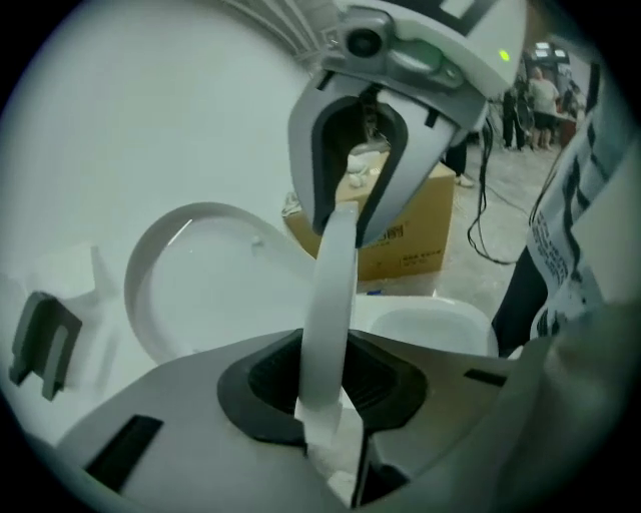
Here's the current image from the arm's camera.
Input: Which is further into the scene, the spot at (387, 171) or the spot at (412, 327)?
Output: It would be the spot at (412, 327).
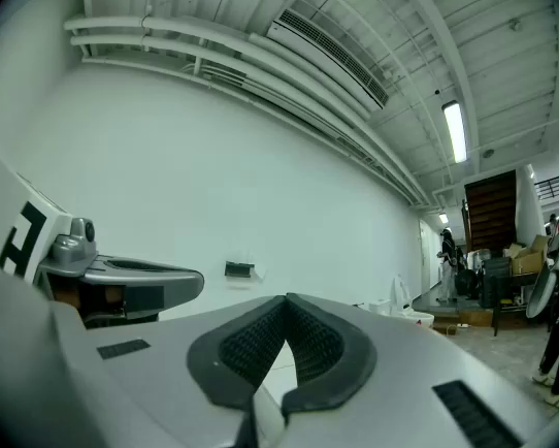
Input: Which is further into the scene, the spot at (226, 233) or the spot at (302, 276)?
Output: It would be the spot at (302, 276).
